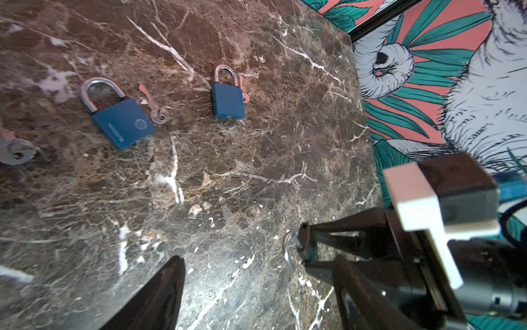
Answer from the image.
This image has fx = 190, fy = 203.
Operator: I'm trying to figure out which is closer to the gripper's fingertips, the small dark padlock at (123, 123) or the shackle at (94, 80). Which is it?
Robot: The small dark padlock.
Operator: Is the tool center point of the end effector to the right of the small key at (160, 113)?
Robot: Yes.
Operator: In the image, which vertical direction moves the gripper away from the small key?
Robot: Down.
